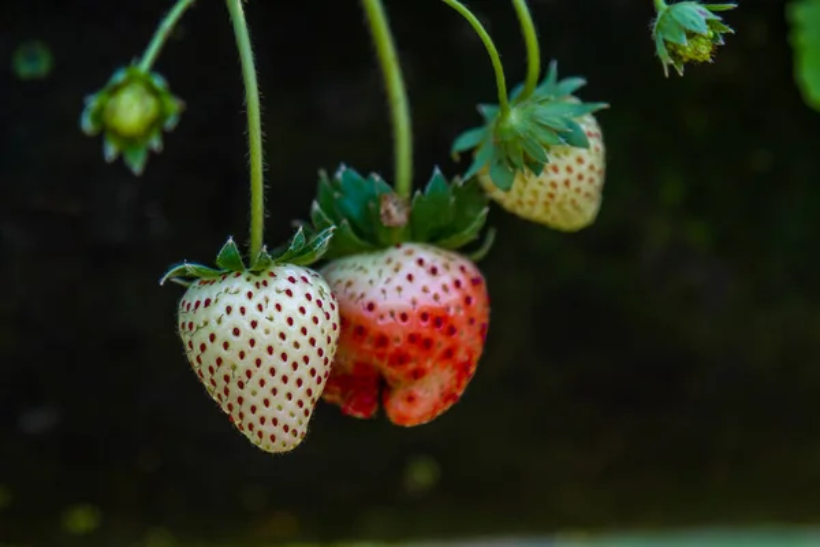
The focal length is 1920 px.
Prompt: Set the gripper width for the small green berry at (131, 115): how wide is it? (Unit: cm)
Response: 1.5

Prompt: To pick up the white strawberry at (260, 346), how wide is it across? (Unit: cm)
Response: 2.4

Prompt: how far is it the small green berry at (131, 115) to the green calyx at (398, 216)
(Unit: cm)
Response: 5.5

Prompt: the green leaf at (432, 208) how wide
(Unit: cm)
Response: 0.7

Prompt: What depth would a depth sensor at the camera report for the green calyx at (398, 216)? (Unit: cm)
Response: 32.5

